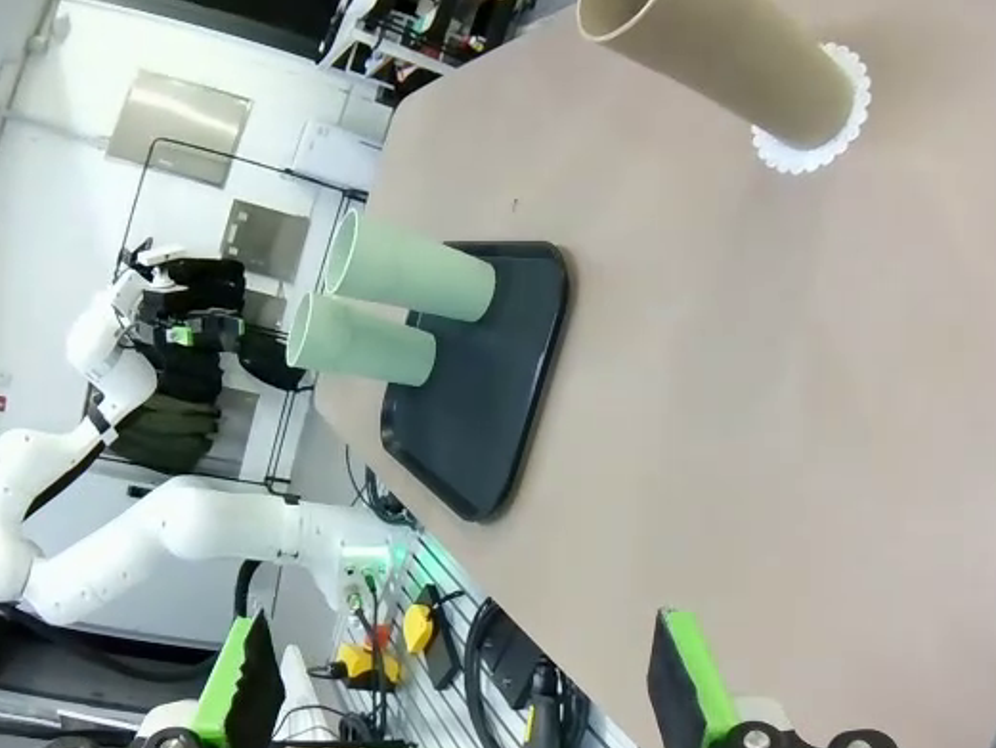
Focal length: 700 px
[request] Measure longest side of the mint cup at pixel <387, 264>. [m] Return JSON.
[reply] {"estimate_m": 0.171}
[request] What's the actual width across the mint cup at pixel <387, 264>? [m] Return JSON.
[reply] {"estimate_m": 0.069}
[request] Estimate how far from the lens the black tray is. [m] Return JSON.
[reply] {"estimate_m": 0.714}
